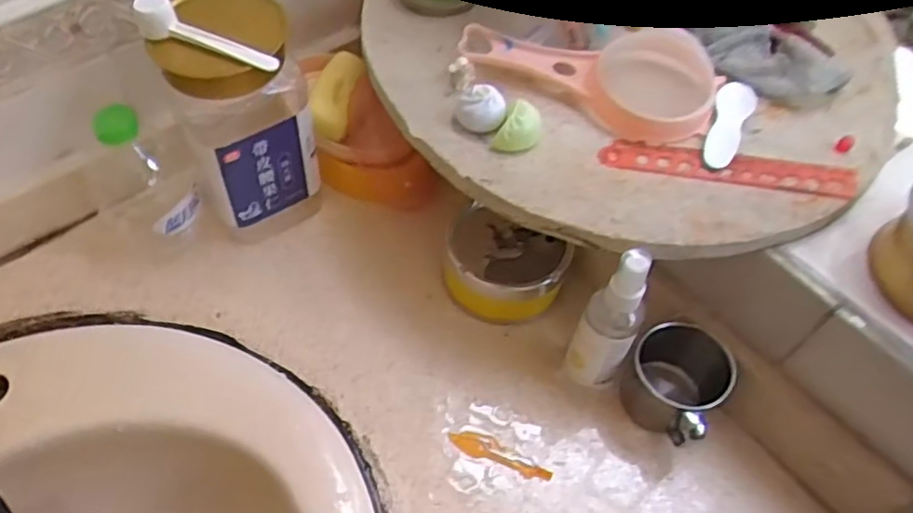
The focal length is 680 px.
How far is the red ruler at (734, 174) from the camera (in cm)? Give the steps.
Edge pixels: (599, 150), (859, 185)
True size ~ 17.1 cm
Size in pixels = sqrt((859 - 599)**2 + (185 - 150)**2) = 262 px
Distance from the camera = focal length * true size / size in pixels = 680 * 17.1 / 262 = 44.4 cm
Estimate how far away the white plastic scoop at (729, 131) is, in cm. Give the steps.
Edge pixels: (743, 83), (709, 168)
True size ~ 6.2 cm
Size in pixels = sqrt((743 - 709)**2 + (168 - 83)**2) = 92 px
Distance from the camera = focal length * true size / size in pixels = 680 * 6.2 / 92 = 45.8 cm
